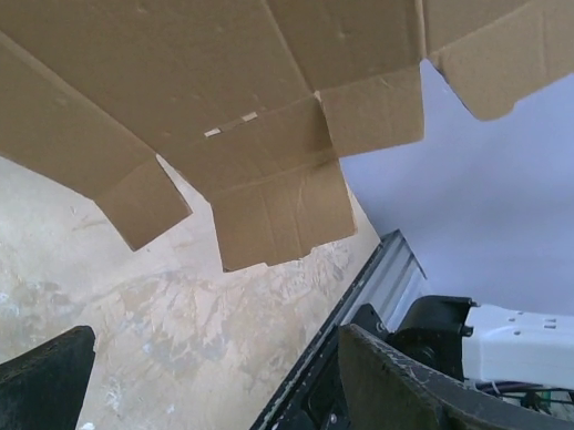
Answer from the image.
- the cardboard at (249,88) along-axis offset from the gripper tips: 11 centimetres
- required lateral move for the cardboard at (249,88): right
